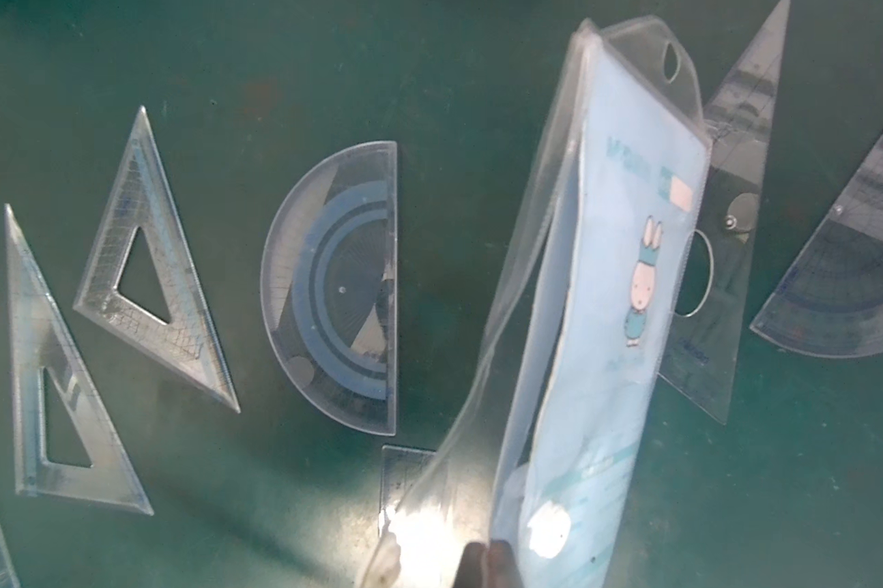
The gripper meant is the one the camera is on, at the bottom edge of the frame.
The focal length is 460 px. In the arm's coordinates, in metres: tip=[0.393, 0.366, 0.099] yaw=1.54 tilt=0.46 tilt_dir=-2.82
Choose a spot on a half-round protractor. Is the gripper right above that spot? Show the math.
Half-round protractor: at (331, 243)
Going straight down, the gripper lands at: (521, 445)
Error right in the image ≈ -0.076 m
Error up in the image ≈ 0.072 m
Image right, in the arm's axes = (cos(yaw), sin(yaw)) = (cos(1.54), sin(1.54)) = (0.031, 1.000)
Image up, in the arm's axes = (-sin(yaw), cos(yaw)) = (-1.000, 0.031)
Move = error right · image right + error up · image up = -0.076 · (0.031, 1.000) + 0.072 · (-1.000, 0.031) = (-0.074, -0.074) m
Goal = tip + move = (0.393, 0.366) + (-0.074, -0.074) = (0.319, 0.292) m
Distance to move = √((-0.074)² + (-0.074)²) = 0.105 m
Lined up (within 0.02 m)? 0.105 ≥ 0.02, so no
